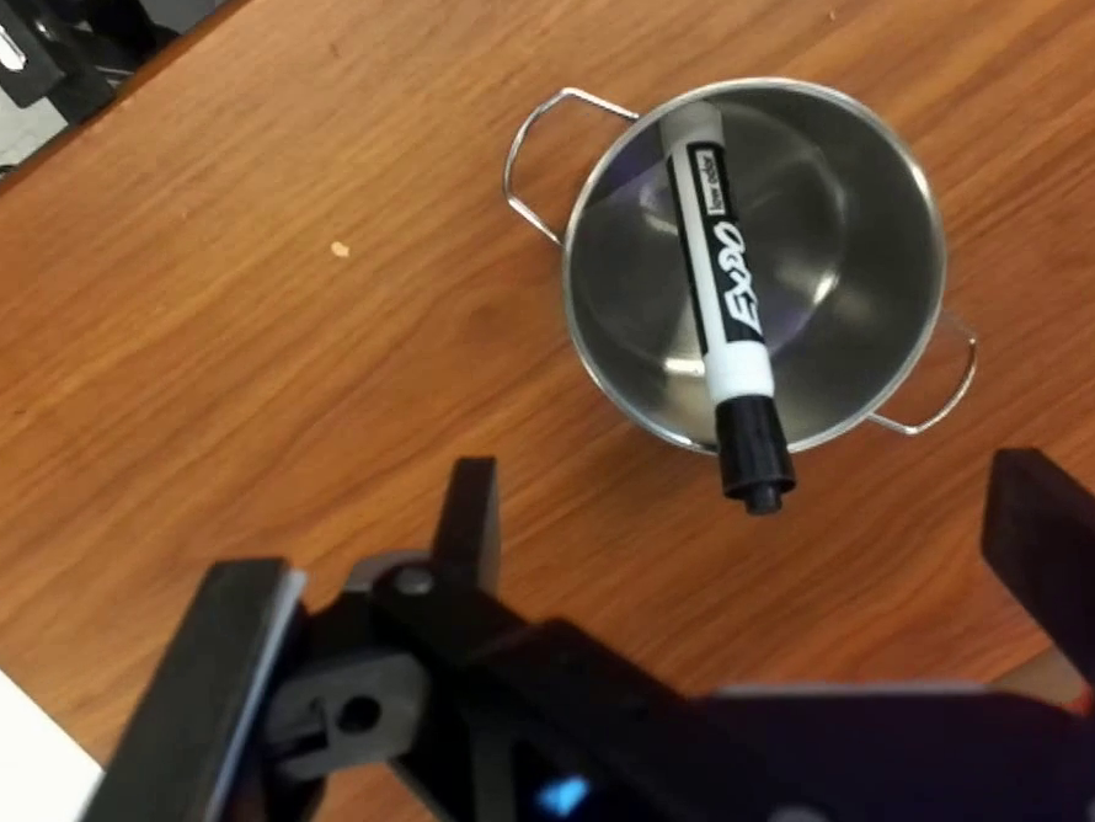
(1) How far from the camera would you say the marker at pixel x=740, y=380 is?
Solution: Looks like 212mm.
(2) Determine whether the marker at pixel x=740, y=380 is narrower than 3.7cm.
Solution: yep
